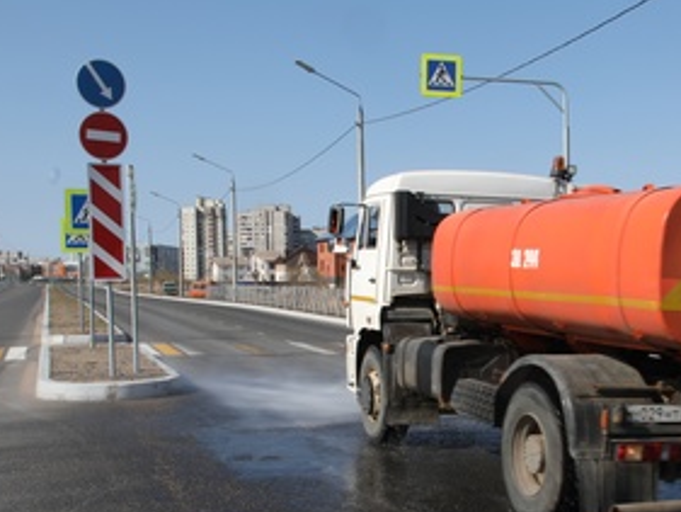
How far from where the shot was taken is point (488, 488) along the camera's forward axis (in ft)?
25.3

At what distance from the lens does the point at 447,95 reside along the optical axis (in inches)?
973

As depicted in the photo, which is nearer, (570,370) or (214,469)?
(570,370)

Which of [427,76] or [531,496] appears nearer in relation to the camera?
[531,496]

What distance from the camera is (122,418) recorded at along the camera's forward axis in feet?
39.1

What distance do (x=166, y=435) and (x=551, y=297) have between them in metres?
5.54

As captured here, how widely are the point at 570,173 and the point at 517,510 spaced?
4.47m

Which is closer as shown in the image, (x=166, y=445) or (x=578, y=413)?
(x=578, y=413)

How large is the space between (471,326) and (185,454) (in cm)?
313

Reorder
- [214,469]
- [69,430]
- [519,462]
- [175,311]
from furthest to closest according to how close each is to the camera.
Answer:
[175,311]
[69,430]
[214,469]
[519,462]

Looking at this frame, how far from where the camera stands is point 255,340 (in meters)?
26.8

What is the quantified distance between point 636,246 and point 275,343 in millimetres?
20789

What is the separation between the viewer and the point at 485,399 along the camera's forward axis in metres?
7.50

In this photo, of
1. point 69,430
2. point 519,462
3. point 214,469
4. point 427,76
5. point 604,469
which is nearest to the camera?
point 604,469

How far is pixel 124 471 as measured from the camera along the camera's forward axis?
8614mm

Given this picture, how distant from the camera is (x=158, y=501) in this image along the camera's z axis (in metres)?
7.42

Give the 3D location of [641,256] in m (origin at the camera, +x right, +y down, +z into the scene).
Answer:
(1.74, 0.00, 5.38)

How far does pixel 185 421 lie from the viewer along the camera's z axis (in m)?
11.7

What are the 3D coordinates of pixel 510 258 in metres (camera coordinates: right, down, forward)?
(1.31, 0.02, 7.27)

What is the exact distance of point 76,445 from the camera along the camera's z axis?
33.0 feet

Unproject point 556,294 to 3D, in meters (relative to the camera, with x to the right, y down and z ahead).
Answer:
(1.50, 0.27, 6.51)

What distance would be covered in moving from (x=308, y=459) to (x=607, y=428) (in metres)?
4.21

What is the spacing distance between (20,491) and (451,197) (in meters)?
5.00
